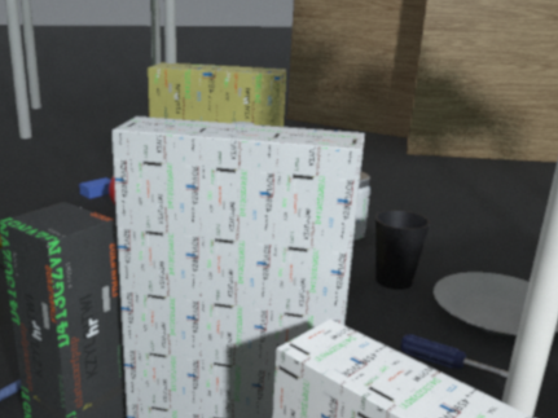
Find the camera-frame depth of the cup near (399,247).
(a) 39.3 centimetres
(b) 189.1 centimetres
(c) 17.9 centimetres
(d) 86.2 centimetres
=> (d) 86.2 centimetres
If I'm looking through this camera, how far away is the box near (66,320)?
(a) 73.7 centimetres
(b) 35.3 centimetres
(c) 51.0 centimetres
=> (c) 51.0 centimetres
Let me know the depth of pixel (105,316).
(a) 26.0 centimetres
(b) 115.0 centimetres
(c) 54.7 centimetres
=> (c) 54.7 centimetres
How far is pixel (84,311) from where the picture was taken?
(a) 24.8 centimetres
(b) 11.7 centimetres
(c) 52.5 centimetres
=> (c) 52.5 centimetres
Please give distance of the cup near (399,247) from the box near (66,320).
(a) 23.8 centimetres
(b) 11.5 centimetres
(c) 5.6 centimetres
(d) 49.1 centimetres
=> (d) 49.1 centimetres
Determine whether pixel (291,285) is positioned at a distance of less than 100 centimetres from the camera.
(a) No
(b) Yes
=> (b) Yes
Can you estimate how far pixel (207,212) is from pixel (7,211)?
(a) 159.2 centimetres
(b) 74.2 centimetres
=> (b) 74.2 centimetres
